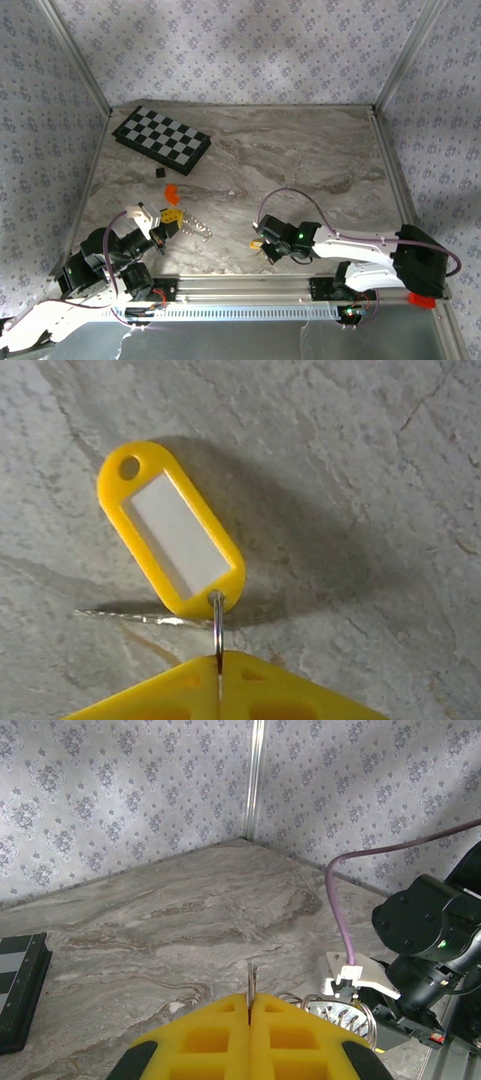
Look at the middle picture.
teleop check: sideways distance from claw to the key at (x=174, y=534)? A rough figure will do. left by 1 centimeter
How much do I need to move up or down, in my own frame, to center the gripper on the key at (x=174, y=534)? A rough figure will do. up by 2 centimeters
distance camera the key at (x=174, y=534)
A rough figure will do. 11 centimeters
